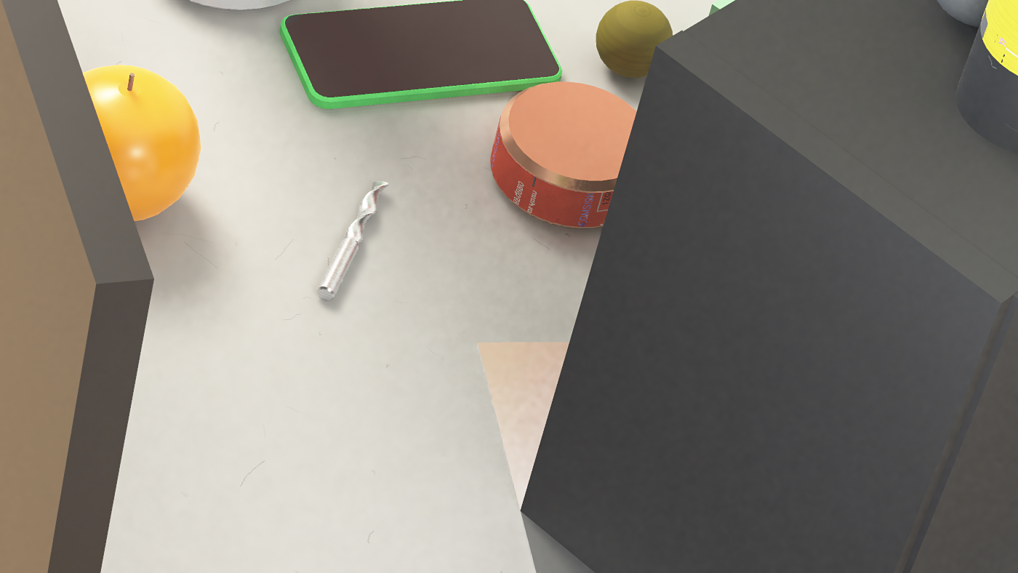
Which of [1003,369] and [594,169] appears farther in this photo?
[594,169]

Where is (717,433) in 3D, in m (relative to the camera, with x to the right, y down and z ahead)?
(0.095, 0.067, 1.776)

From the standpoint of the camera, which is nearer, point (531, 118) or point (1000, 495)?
point (1000, 495)

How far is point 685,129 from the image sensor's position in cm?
170.2

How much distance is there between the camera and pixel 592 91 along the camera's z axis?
208.4 centimetres

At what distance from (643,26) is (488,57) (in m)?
0.087

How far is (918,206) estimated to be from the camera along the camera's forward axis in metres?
1.649

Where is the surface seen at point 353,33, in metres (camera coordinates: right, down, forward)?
(-0.085, -0.138, 2.122)

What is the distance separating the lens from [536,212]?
2.049m

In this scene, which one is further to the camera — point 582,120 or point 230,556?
point 582,120

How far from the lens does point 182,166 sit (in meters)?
1.960

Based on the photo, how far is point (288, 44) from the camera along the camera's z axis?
6.917 feet

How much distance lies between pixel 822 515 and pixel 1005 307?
17.1 centimetres

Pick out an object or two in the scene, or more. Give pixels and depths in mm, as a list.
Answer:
- ball [631, 37]: 2122 mm

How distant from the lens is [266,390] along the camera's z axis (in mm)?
1929

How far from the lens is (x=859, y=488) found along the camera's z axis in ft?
5.663

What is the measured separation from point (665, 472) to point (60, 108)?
1.782 feet

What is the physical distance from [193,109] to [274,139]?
1.83 inches
